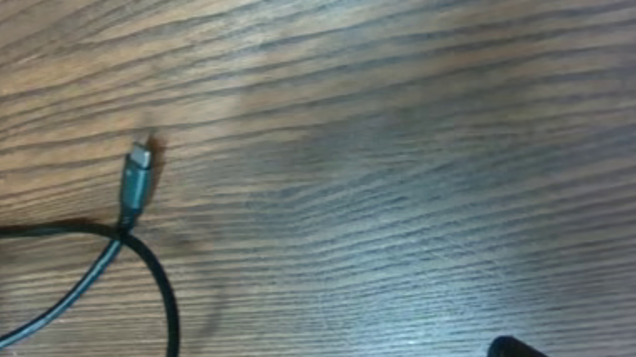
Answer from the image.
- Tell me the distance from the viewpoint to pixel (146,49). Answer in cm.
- about 18.8 centimetres
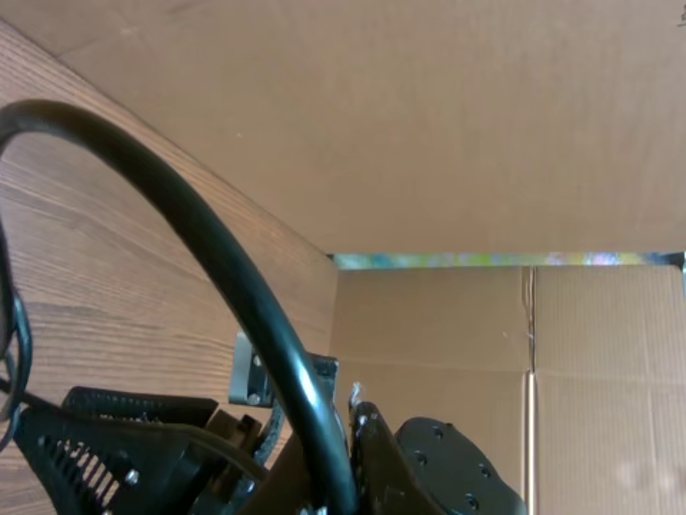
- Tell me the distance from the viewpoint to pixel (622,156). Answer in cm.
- about 57.6 centimetres
